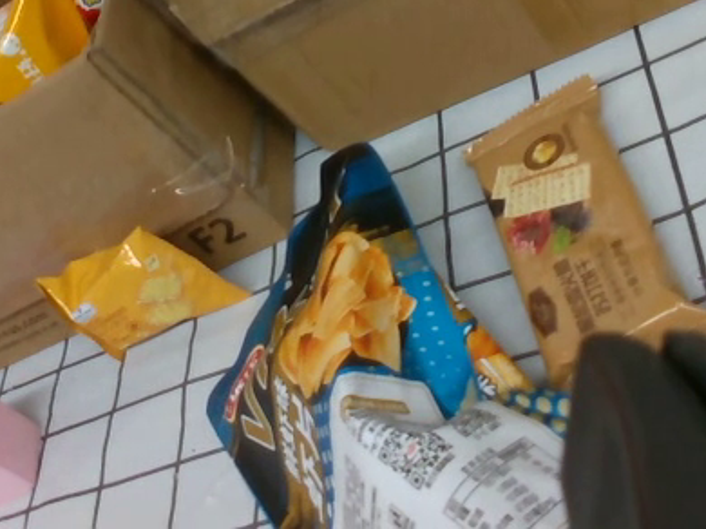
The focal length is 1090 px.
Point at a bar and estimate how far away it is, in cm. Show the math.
Position in the image: (571, 232)
Endpoints: (514, 279), (645, 210)
Size in the image = sqrt((645 - 514)^2 + (279 - 210)^2) = 148 px
Physical size ≈ 5.4 cm
Distance = focal length * physical size / size in the image = 1090 * 5.4 / 148 = 39.8 cm
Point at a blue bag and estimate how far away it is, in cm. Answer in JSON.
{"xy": [362, 348], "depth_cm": 37.8}
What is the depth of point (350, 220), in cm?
43.5
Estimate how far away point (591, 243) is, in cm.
40.3
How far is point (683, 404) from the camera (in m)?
0.097
